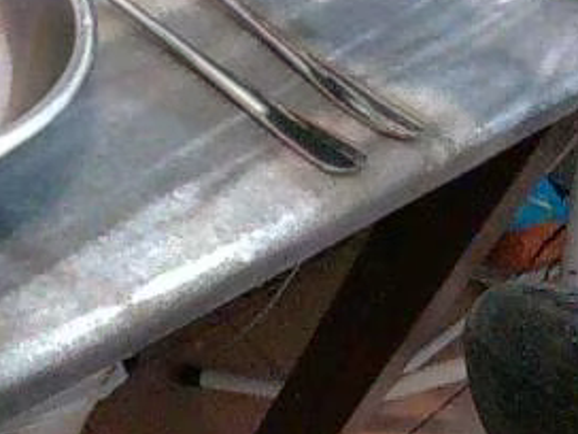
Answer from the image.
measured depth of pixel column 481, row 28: 0.354 m
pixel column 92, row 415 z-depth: 0.978 m
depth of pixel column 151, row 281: 0.195 m
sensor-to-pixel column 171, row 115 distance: 0.242 m
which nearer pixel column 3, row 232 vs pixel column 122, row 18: Pixel column 3, row 232
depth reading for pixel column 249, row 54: 0.283 m
